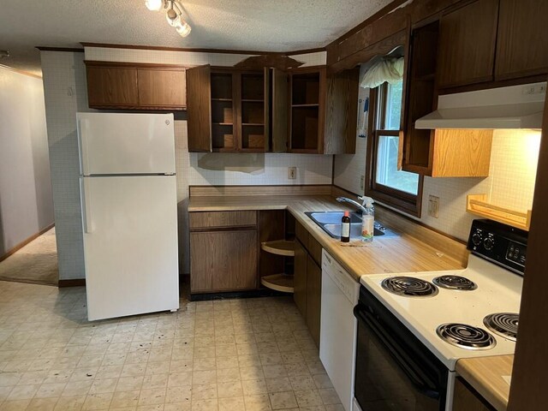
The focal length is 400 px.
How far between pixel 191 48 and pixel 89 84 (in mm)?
942

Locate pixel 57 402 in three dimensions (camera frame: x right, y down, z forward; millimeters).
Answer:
(-1228, 1116, 2297)

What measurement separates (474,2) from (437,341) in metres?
1.24

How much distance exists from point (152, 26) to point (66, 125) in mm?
1420

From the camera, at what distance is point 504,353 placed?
46.7 inches

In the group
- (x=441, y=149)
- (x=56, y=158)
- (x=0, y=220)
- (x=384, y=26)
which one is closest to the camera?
(x=441, y=149)

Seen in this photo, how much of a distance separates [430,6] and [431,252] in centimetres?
123

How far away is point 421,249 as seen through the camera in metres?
2.26

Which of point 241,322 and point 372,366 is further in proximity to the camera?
point 241,322

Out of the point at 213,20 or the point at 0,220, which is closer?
the point at 213,20

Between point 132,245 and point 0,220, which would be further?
point 0,220

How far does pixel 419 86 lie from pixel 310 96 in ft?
6.56

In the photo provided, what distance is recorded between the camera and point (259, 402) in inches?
91.2

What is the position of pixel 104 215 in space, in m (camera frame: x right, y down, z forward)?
(-1.30, 0.08, 3.12)

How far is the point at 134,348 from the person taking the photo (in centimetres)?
288

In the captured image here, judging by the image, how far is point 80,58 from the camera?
3660 millimetres

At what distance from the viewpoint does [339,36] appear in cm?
314

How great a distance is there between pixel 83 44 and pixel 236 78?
1.33 m

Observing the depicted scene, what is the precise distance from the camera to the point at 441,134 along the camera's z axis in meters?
1.78

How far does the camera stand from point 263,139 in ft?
12.8

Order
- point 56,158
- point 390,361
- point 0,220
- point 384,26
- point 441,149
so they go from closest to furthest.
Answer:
point 390,361 → point 441,149 → point 384,26 → point 56,158 → point 0,220

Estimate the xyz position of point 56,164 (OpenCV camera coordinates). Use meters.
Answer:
(-2.03, -0.38, 3.78)

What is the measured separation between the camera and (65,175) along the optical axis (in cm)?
381
